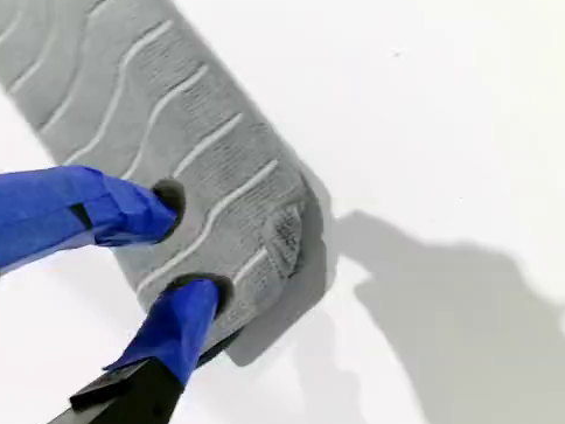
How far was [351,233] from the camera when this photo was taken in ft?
0.62

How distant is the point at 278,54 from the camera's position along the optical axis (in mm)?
189

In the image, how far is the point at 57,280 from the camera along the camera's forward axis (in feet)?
1.01

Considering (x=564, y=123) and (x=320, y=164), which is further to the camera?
(x=320, y=164)

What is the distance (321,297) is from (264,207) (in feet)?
0.14

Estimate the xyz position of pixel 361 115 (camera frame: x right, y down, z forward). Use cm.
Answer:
(2.6, -3.2, 17.7)

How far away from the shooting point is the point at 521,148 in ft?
0.51

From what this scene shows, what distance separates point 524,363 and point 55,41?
0.23 m

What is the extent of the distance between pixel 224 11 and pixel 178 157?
0.06 m

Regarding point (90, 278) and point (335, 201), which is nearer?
point (335, 201)

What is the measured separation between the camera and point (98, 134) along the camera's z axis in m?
0.22

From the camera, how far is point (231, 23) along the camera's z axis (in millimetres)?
196

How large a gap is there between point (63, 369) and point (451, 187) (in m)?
0.27

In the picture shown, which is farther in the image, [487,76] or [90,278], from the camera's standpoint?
[90,278]

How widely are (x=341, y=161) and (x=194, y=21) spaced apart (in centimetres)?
8.0

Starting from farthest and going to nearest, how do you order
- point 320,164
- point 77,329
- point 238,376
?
1. point 77,329
2. point 238,376
3. point 320,164

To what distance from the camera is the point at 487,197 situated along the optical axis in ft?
0.53

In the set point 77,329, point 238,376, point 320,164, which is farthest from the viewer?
point 77,329

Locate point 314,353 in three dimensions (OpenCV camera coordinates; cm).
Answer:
(1.3, 5.6, 21.0)

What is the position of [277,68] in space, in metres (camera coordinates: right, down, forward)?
(-0.002, -0.051, 0.190)

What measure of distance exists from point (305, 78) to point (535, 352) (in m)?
0.11

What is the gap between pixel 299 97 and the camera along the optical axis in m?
0.19

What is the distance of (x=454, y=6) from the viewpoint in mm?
156
